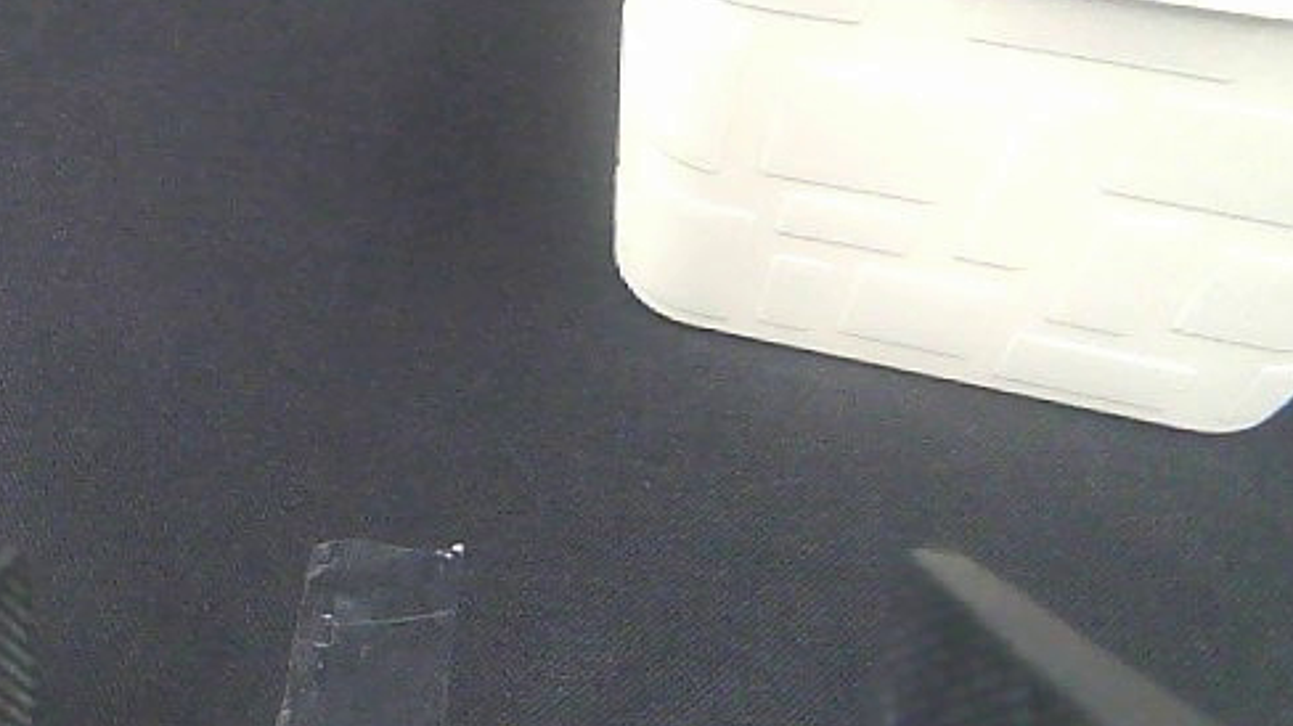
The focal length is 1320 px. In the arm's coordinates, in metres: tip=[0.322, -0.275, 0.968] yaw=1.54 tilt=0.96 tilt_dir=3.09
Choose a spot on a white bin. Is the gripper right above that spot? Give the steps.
White bin: pixel (933, 162)
Going straight down, the gripper lands: below the image
Offset right in the image ≈ 0.129 m
Offset up in the image ≈ 0.176 m
Image right, in the arm's axes = (cos(yaw), sin(yaw)) = (cos(1.54), sin(1.54)) = (0.031, 1.000)
Image up, in the arm's axes = (-sin(yaw), cos(yaw)) = (-1.000, 0.031)
Move = offset right × image right + offset up × image up = 0.129 × (0.031, 1.000) + 0.176 × (-1.000, 0.031) = (-0.172, 0.134) m
Target = tip + move = (0.322, -0.275) + (-0.172, 0.134) = (0.150, -0.141) m
Length of the move = √((-0.172)² + 0.134²) = 0.218 m
Lined up (within 0.02 m)? 0.218 ≥ 0.02, so no
